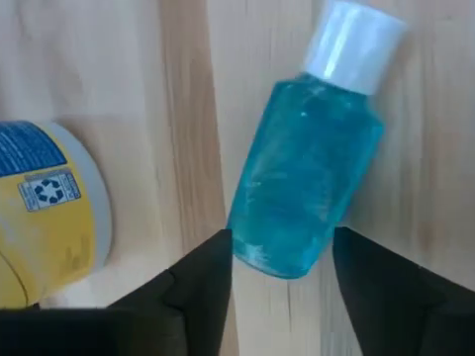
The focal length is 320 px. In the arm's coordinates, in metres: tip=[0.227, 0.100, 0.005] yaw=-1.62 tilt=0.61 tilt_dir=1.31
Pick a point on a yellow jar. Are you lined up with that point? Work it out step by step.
Yellow jar: at (7, 214)
Spot straight below the gripper: (287, 236)
Error right in the picture: about -0.123 m
Error up in the picture: about -0.004 m
Picture right, in the arm's axes = (cos(yaw), sin(yaw)) = (cos(-1.62), sin(-1.62)) = (-0.049, -0.999)
Picture up, in the arm's axes = (-sin(yaw), cos(yaw)) = (0.999, -0.049)
Move = error right * picture right + error up * picture up = -0.123 * (-0.049, -0.999) + (-0.004) * (0.999, -0.049) = (0.002, 0.123) m
Goal = tip + move = (0.227, 0.100) + (0.002, 0.123) = (0.229, 0.223) m
Length of the move = sqrt(0.002^2 + 0.123^2) = 0.123 m
Lined up (within 0.02 m)? 0.123 >= 0.02, so no
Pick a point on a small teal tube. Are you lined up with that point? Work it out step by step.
Small teal tube: at (305, 169)
Spot straight below the gripper: (287, 236)
Error right in the picture: about 0.009 m
Error up in the picture: about 0.025 m
Picture right, in the arm's axes = (cos(yaw), sin(yaw)) = (cos(-1.62), sin(-1.62)) = (-0.049, -0.999)
Picture up, in the arm's axes = (-sin(yaw), cos(yaw)) = (0.999, -0.049)
Move = error right * picture right + error up * picture up = 0.009 * (-0.049, -0.999) + 0.025 * (0.999, -0.049) = (0.025, -0.010) m
Goal = tip + move = (0.227, 0.100) + (0.025, -0.010) = (0.252, 0.090) m
Length of the move = sqrt(0.025^2 + (-0.010)^2) = 0.027 m
Lined up (within 0.02 m)? 0.027 >= 0.02, so no
